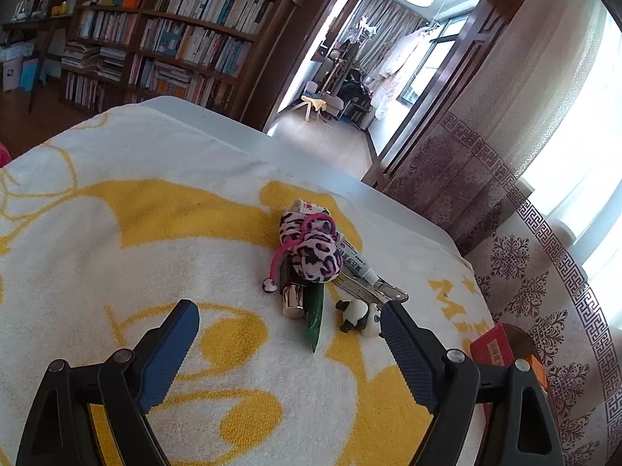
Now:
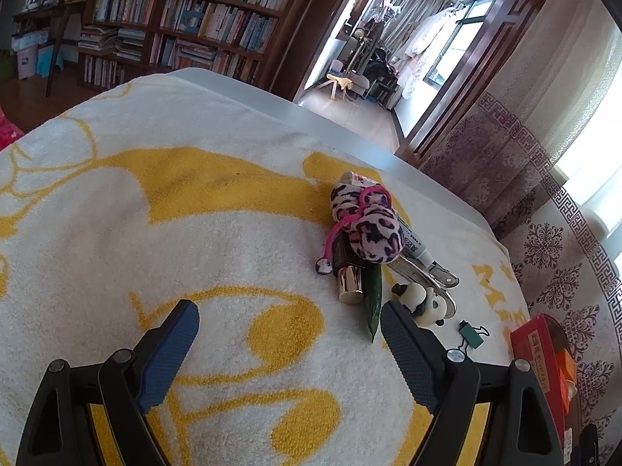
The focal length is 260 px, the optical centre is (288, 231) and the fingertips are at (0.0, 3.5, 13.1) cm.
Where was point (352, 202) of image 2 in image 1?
[295, 228]
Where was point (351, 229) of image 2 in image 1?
[293, 252]
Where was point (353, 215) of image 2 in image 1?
[295, 240]
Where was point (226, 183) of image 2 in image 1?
[187, 212]
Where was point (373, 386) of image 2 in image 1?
[315, 390]
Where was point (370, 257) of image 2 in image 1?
[308, 277]
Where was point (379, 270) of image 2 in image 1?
[322, 288]
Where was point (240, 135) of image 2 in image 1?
[203, 166]
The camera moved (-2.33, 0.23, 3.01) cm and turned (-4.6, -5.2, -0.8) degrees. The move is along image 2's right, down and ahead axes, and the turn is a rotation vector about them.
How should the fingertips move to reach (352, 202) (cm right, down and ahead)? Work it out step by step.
Match in image 1: (295, 228)
Lens distortion: small
Without the rotation = (295, 228) rotated by (4.6, 5.2, 0.8) degrees = (319, 207)
Parallax in x = 319 - 352 = -33 px
Pixels from centre = 319 - 288 = 31 px
Depth = (focal length · move right - pixels from centre · move ahead) / parallax = (260 · (-2.33) - 31 · 3.01) / (-33) = (-605.8 - 93.31) / (-33) = -699.11 / (-33) = 21.2 cm
Right of the camera ≈ 5.4 cm
Down from the camera ≈ -2.4 cm
From the fingertips = (right, down, depth) - fingertips = (5.4, -2.4, 21.2) - (0.0, 3.5, 13.1) = (5.4, -5.9, 8.1) cm
If I closed now, would that point be between the fingertips? no
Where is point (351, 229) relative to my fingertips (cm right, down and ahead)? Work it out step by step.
Match in image 1: (293, 252)
Lens distortion: small
Without the rotation = (293, 252) rotated by (4.6, 5.2, 0.8) degrees = (317, 231)
Parallax in x = 317 - 351 = -34 px
Pixels from centre = 317 - 288 = 29 px
Depth = (focal length · move right - pixels from centre · move ahead) / parallax = (260 · (-2.33) - 29 · 3.01) / (-34) = (-605.8 - 87.29) / (-34) = -693.09 / (-34) = 20.4 cm
Right of the camera = (x - centre x) · depth / focal length = (351 - 288) · 20.4 / 260 = 4.9 cm
Down from the camera = (y - centre y) · depth / focal length = (229 - 231) · 20.4 / 260 = -0.2 cm
From the fingertips = (right, down, depth) - fingertips = (4.9, -0.2, 20.4) - (0.0, 3.5, 13.1) = (4.9, -3.7, 7.3) cm
If I closed now, would that point be between the fingertips? no
